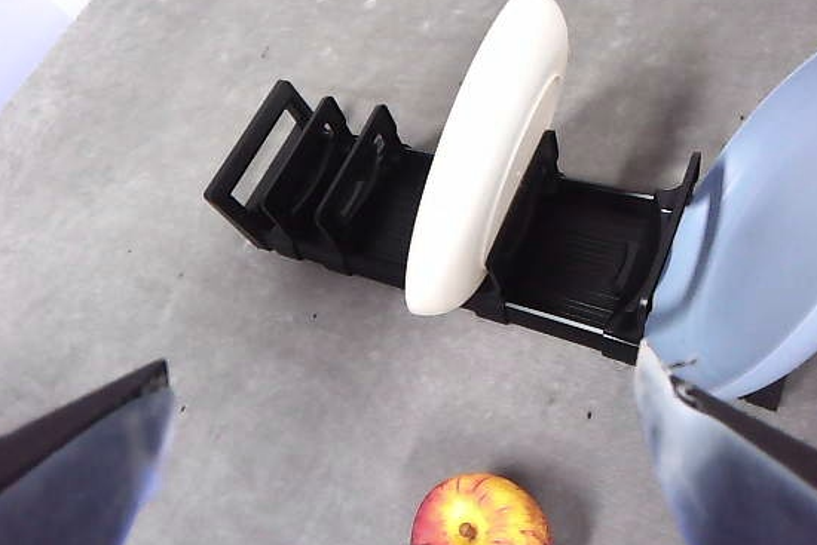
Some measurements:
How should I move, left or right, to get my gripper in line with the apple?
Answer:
right
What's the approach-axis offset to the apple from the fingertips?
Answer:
0.155 meters
